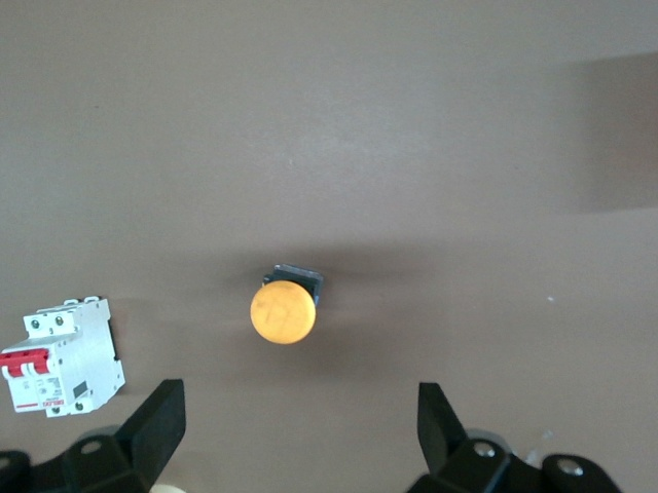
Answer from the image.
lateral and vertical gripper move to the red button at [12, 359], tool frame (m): 0.193 left, 0.022 down
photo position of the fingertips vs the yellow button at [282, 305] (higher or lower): lower
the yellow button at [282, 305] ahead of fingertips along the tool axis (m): 0.077
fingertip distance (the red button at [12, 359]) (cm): 21.4
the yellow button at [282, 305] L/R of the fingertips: left
